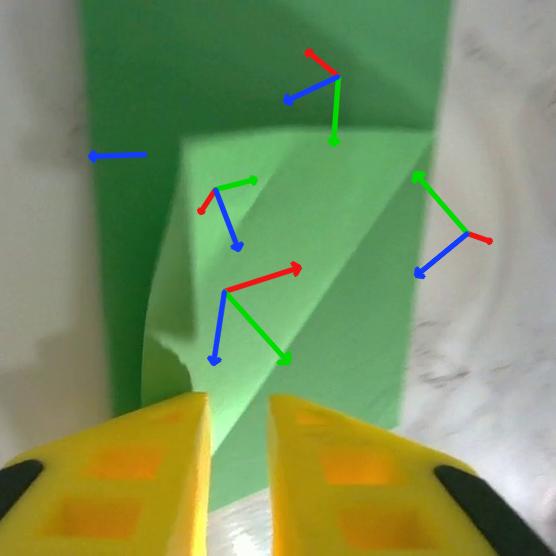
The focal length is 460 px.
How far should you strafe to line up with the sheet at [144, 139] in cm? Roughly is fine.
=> Left 2 centimeters.
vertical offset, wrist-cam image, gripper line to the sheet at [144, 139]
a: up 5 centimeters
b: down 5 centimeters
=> a
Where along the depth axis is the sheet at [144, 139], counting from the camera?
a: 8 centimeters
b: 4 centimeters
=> a
